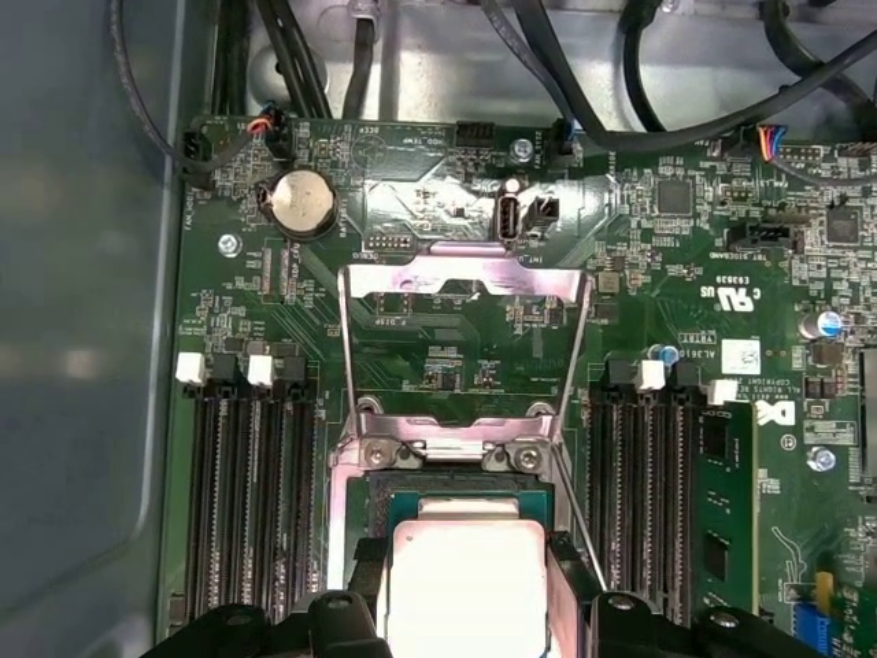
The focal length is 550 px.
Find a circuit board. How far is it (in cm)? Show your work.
Pixel: (714, 257)
Endpoints: (216, 376), (867, 396)
Size in the image = sqrt((867 - 216)**2 + (396 - 376)**2) = 651 px
Actual size ~ 20.7 cm
Distance from the camera = focal length * actual size / size in the image = 550 * 20.7 / 651 = 17.5 cm
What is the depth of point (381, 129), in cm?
18.0
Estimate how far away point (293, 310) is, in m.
0.175
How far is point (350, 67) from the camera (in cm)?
19.9
